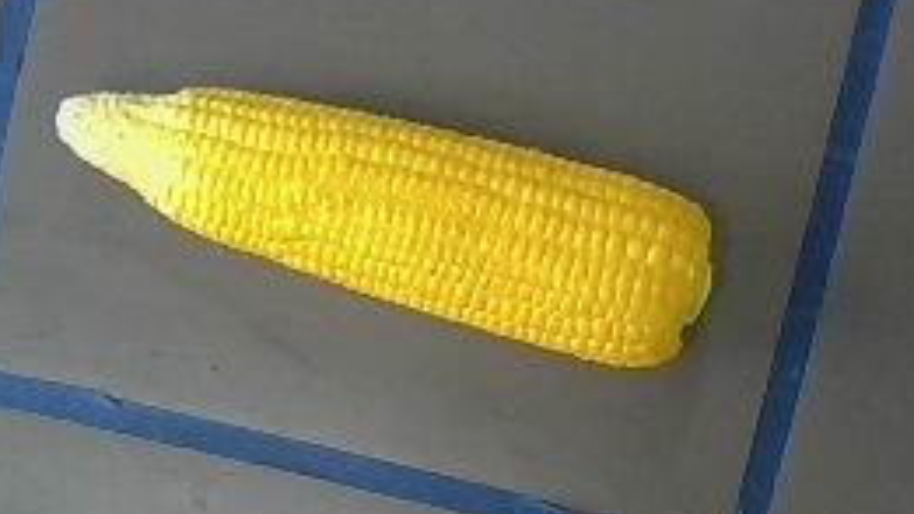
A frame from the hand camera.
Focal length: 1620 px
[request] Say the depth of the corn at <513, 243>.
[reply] It's about 42.5 cm away.
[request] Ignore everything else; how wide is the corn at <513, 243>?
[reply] It measures about 4.7 cm.
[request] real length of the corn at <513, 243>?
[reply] Estimated 18.4 cm.
